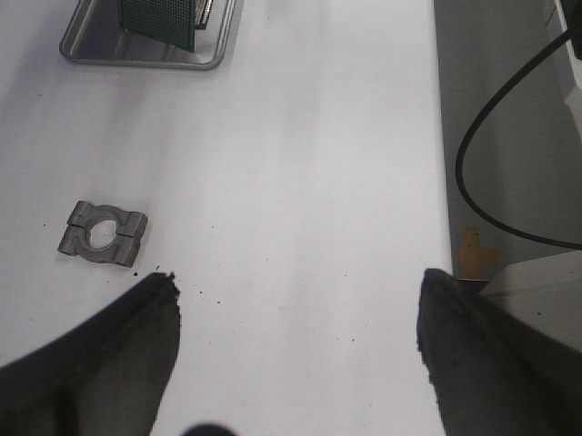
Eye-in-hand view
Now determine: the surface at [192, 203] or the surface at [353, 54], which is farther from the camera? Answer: the surface at [353, 54]
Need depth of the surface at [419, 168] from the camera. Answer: 33.4 centimeters
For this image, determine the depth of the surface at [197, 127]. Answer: 36.3 centimeters
